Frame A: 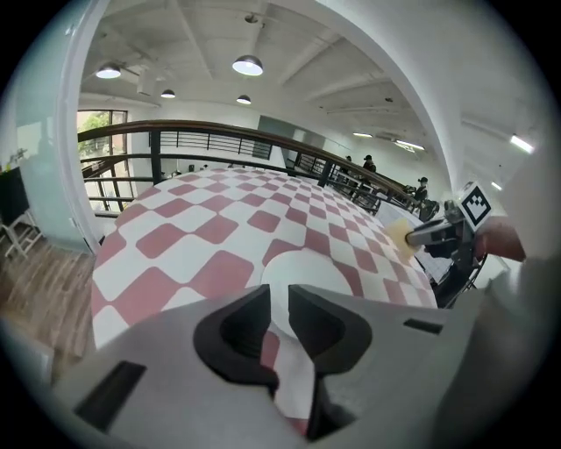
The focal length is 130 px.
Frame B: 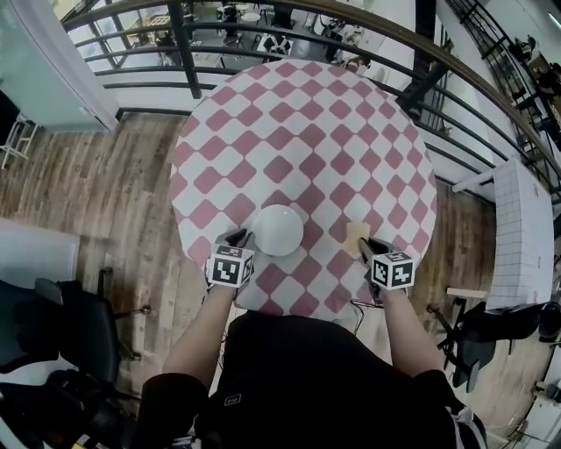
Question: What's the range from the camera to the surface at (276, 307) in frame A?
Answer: approximately 159 millimetres

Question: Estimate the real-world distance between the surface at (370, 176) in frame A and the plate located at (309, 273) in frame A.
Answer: approximately 1487 millimetres

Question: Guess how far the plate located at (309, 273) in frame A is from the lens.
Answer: approximately 215 millimetres

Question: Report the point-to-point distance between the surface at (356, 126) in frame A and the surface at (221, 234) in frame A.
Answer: approximately 7792 millimetres

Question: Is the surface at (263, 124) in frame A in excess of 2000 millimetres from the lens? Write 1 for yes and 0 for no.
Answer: 1

